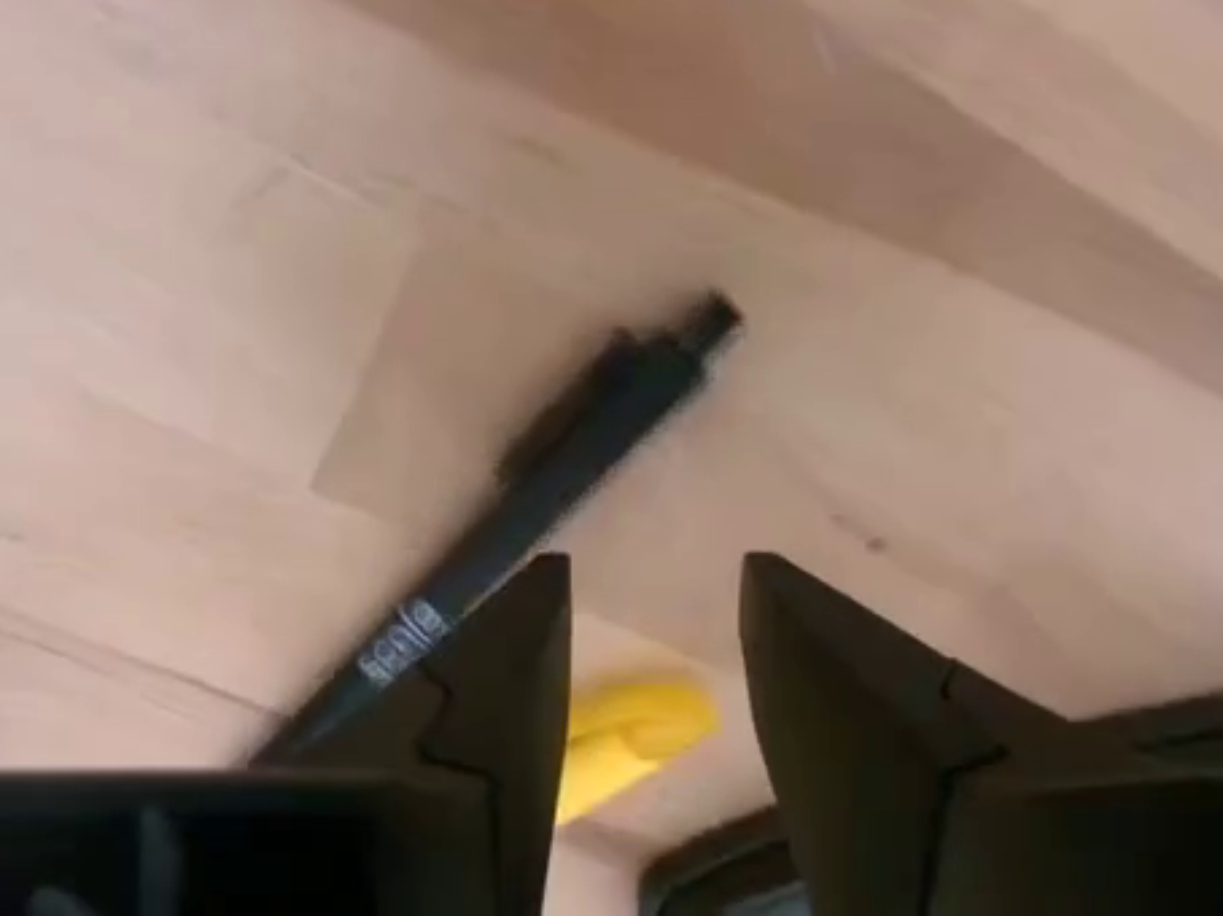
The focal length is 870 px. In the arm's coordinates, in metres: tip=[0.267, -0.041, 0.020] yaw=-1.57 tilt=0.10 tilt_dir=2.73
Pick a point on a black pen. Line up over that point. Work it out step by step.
Black pen: pixel (537, 518)
Where the gripper would land: (662, 480)
Error right in the image ≈ -0.019 m
Error up in the image ≈ -0.005 m
Image right, in the arm's axes = (cos(yaw), sin(yaw)) = (cos(-1.57), sin(-1.57)) = (0.001, -1.000)
Image up, in the arm's axes = (-sin(yaw), cos(yaw)) = (1.000, 0.001)
Move = error right · image right + error up · image up = -0.019 · (0.001, -1.000) + (-0.005) · (1.000, 0.001) = (-0.005, 0.019) m
Goal = tip + move = (0.267, -0.041) + (-0.005, 0.019) = (0.262, -0.022) m
Length of the move = √((-0.005)² + 0.019²) = 0.01965 m
Lined up to begin with (within 0.02 m)? 0.01965 < 0.02, so yes
